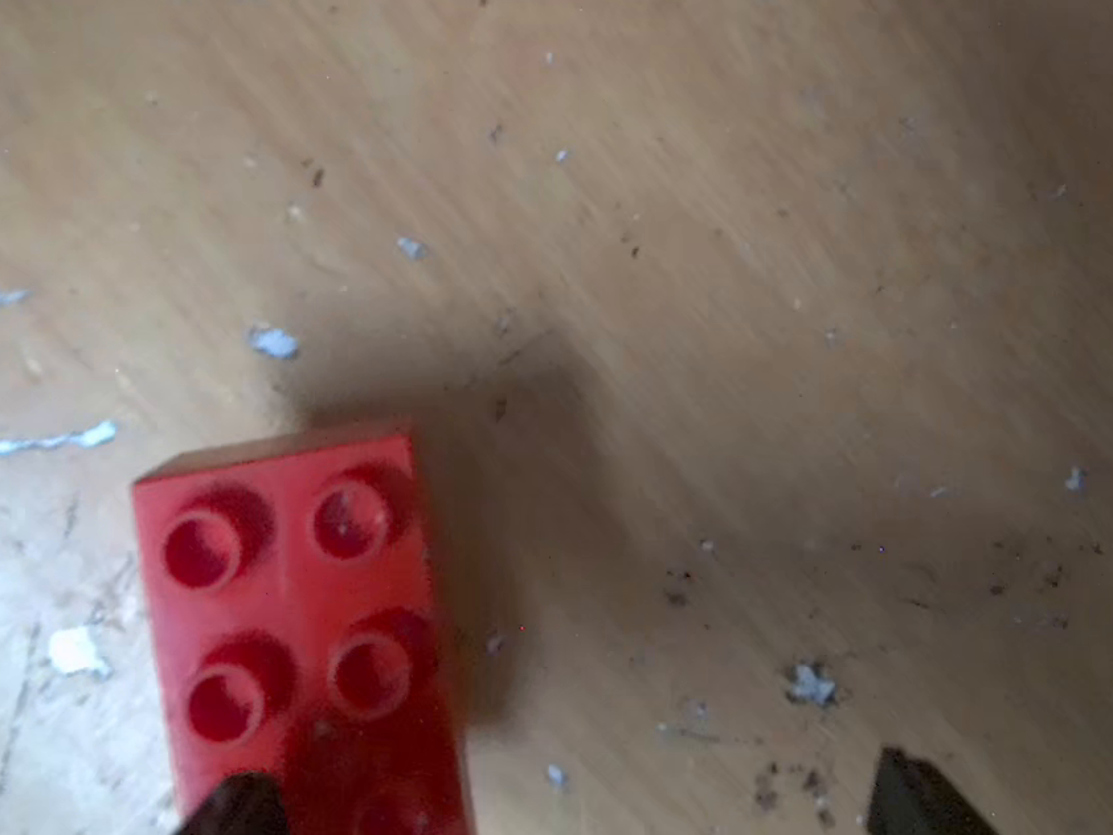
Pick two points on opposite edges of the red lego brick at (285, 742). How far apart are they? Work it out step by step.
Physical span ≈ 3.1 cm
Edges: (172, 760), (450, 716)
Apparent span = √((450 − 172)² + (760 − 716)²) = 281 px
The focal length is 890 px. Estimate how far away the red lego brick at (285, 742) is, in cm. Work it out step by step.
Distance from the camera = focal length × physical span / apparent span = 890 × 3.1 / 281 = 9.8 cm
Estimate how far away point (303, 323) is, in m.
0.137
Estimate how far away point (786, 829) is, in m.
0.148
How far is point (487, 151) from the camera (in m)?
0.140
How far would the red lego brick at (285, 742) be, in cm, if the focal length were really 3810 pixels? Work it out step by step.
Distance from the camera = focal length × physical span / apparent span = 3810 × 3.1 / 281 = 42.0 cm
